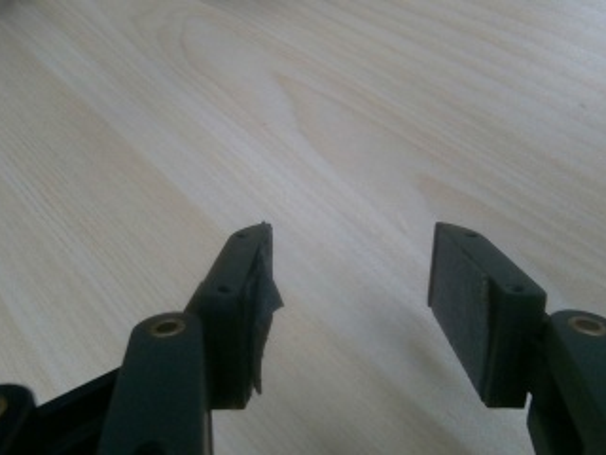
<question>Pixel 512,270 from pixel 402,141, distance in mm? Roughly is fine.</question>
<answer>94 mm</answer>
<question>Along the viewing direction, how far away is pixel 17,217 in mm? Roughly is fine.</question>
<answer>183 mm</answer>
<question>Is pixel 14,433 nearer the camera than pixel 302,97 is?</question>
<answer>yes</answer>
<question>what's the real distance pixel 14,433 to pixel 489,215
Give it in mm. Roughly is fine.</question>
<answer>139 mm</answer>
